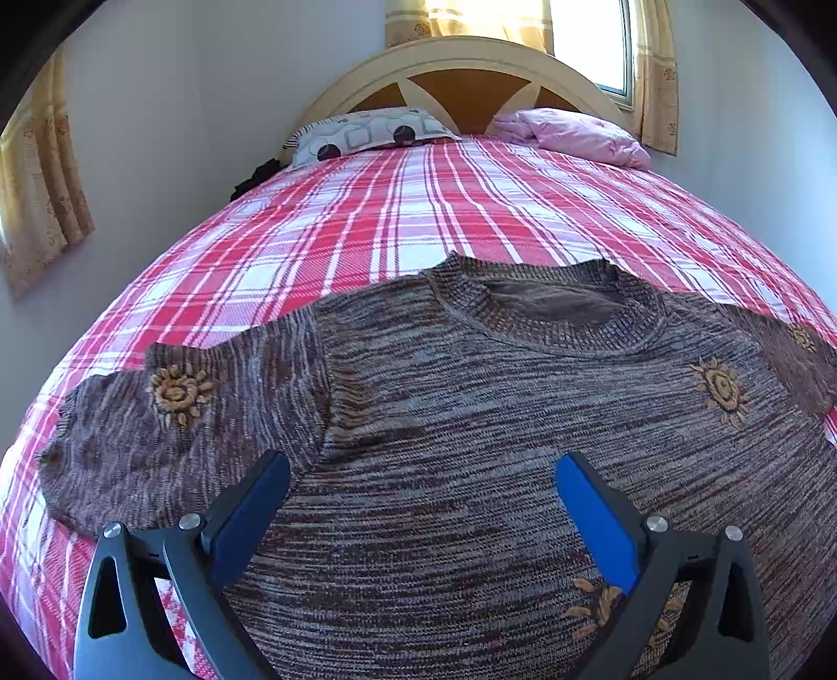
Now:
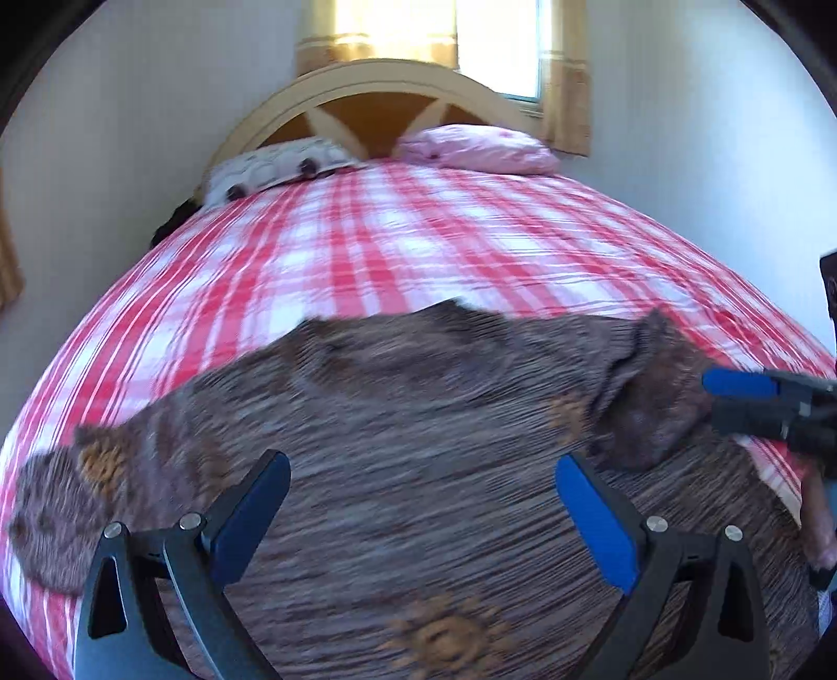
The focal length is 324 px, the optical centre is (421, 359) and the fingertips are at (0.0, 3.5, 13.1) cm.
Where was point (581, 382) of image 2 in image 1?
[720, 352]
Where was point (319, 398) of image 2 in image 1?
[479, 334]
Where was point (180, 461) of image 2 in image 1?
[300, 388]
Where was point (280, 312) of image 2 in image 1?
[412, 250]
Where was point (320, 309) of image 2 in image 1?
[459, 251]
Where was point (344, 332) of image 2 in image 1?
[492, 275]
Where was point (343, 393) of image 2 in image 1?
[504, 331]
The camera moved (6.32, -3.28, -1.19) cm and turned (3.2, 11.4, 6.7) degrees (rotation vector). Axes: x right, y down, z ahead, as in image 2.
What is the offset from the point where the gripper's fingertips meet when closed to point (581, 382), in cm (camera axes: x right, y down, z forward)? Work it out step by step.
Same point in image 1: (720, 352)
Lens distortion: too large to triangulate
Estimated depth: about 20.7 cm
Right of the camera: about 11.2 cm
Down from the camera: about 1.6 cm
Offset = (right, down, depth) - fingertips = (11.2, 1.6, 20.7) - (0.0, 3.5, 13.1) = (11.2, -1.9, 7.6) cm
Between the fingers? no
